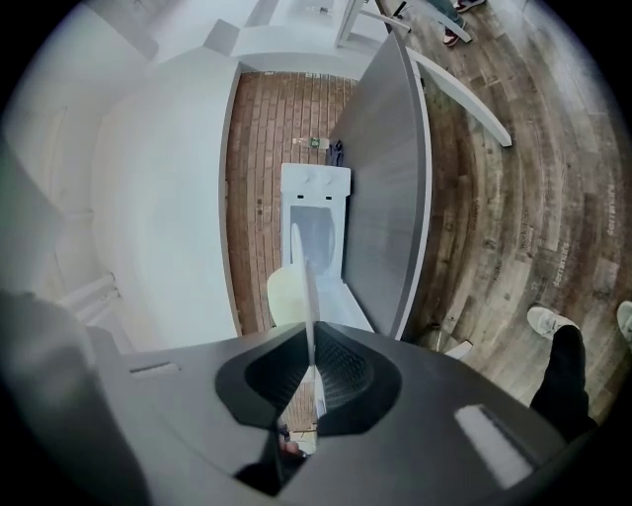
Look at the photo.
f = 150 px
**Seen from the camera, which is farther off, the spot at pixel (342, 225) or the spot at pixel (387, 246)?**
the spot at pixel (342, 225)

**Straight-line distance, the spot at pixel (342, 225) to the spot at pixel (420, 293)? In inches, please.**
37.6 inches

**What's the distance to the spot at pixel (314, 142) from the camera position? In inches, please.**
32.4 inches

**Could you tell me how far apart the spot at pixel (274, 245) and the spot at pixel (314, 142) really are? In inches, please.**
29.1 inches

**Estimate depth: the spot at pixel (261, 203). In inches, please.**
37.5 inches

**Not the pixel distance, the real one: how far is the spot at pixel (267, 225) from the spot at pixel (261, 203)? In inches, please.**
6.3 inches

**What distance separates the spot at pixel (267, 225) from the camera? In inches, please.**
39.3 inches

